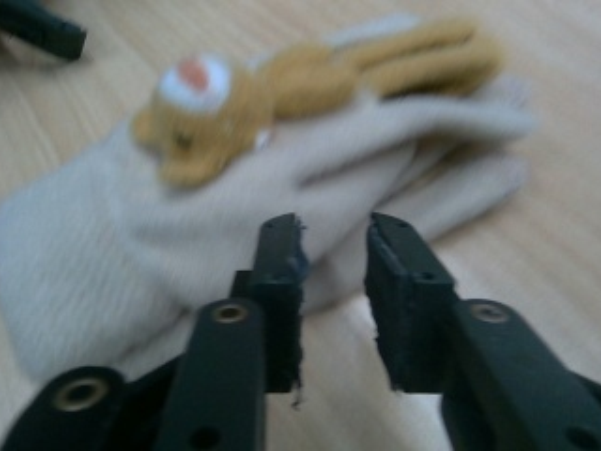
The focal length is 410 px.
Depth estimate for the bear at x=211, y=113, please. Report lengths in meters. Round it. About 0.12 meters
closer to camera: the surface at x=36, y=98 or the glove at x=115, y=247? The glove at x=115, y=247
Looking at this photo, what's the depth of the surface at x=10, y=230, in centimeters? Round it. About 13 centimeters
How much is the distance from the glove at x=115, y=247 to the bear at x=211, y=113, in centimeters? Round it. About 5 centimeters
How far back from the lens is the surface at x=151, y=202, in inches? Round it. About 5 inches
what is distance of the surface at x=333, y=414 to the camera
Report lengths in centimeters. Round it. About 13 centimeters
